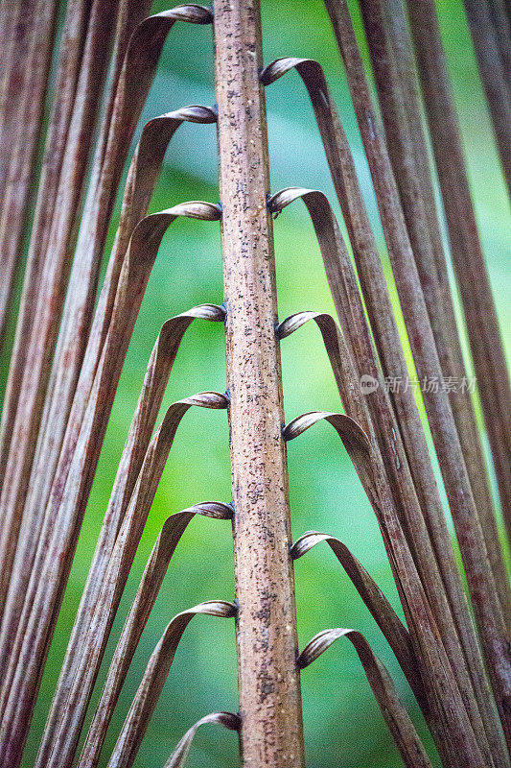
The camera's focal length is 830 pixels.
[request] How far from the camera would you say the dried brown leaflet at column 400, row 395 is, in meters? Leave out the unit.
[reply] 0.281
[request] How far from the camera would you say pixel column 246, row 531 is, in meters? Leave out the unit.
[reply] 0.255
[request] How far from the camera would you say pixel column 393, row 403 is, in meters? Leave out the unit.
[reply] 0.283
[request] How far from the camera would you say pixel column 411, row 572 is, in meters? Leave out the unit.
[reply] 0.264
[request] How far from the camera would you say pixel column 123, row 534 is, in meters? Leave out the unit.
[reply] 0.261
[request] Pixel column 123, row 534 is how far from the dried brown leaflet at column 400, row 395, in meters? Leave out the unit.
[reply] 0.103
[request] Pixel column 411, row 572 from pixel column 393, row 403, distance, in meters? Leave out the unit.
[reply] 0.057
